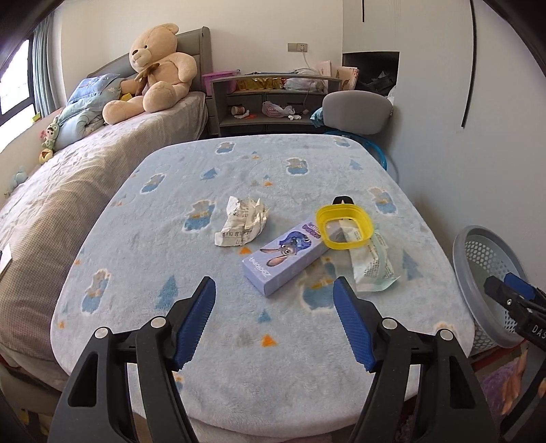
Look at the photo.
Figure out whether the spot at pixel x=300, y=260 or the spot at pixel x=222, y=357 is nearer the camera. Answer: Should be the spot at pixel x=222, y=357.
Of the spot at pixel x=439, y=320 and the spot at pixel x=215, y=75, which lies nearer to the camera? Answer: Should be the spot at pixel x=439, y=320.
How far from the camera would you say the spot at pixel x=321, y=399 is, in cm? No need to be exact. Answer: 16cm or so.
